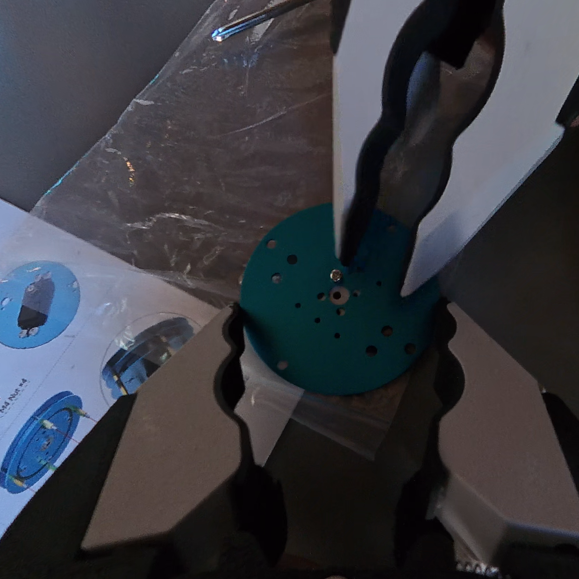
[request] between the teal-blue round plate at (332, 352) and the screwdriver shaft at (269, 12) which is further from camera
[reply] That's the screwdriver shaft.
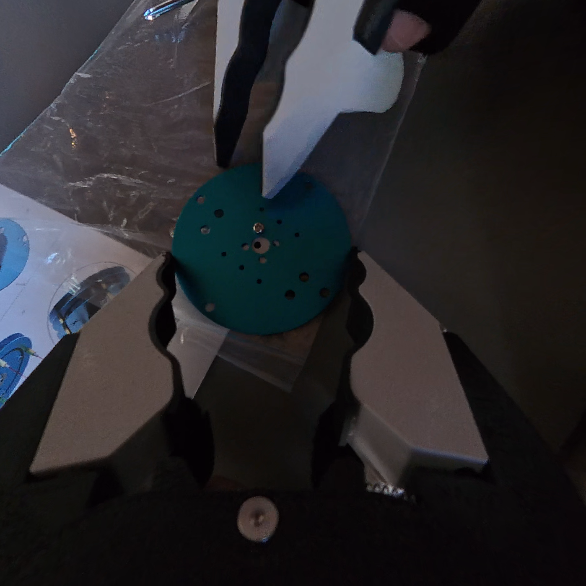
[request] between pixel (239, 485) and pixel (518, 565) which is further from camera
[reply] That's pixel (239, 485).
